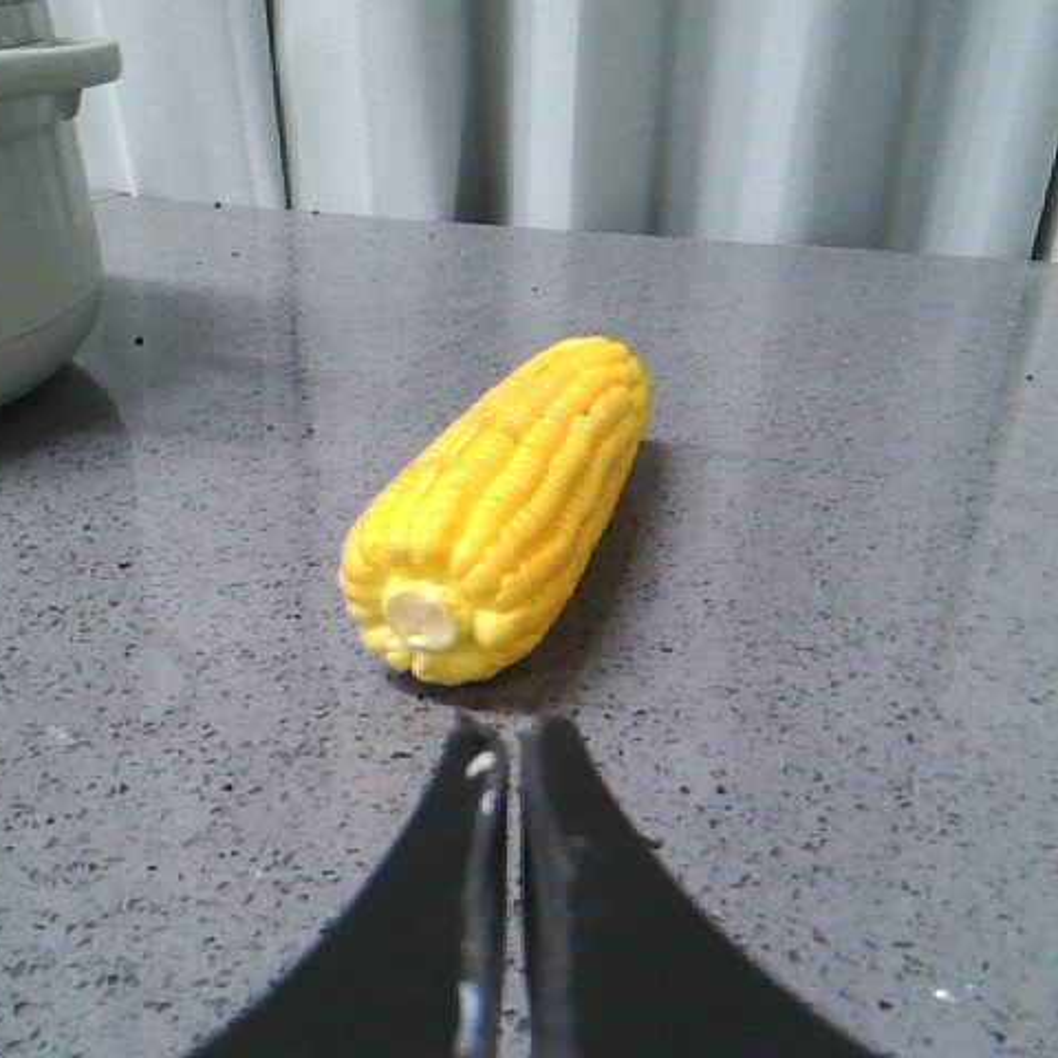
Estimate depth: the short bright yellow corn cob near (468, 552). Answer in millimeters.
The camera is 230 millimeters from the short bright yellow corn cob near (468, 552).
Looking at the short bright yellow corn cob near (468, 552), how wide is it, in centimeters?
Around 4.9 centimeters, I'd say.
